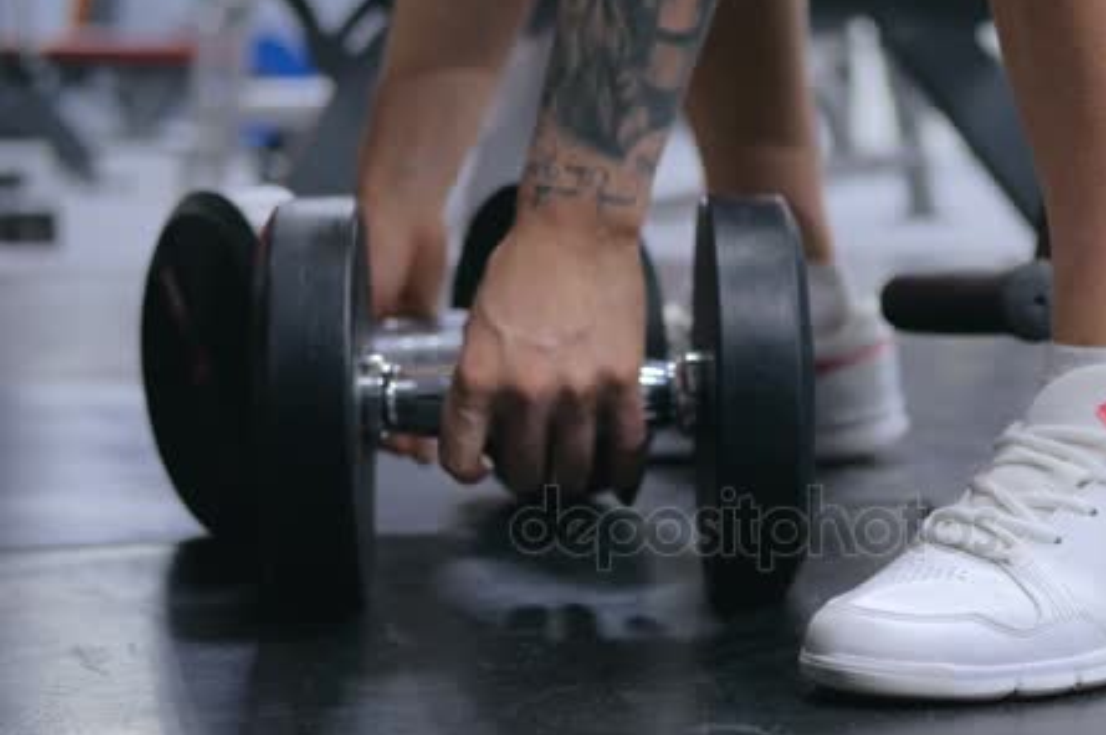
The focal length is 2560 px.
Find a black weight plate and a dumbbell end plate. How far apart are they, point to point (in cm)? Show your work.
Black weight plate: at (311, 408), depth ~ 117.8 cm
Dumbbell end plate: at (749, 401), depth ~ 120.3 cm
Difference across the image ~ 20.1 cm
Depth difference = 120.3 - 117.8 = 2.5 cm
Distance = sqrt(difference across the image**2 + depth difference**2) = sqrt(20.1**2 + 2.5**2) = 20.3 cm
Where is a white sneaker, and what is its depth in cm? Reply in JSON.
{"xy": [1074, 554], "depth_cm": 116.3}
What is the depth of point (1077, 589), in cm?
115.4
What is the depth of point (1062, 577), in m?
1.154
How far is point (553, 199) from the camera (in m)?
1.217
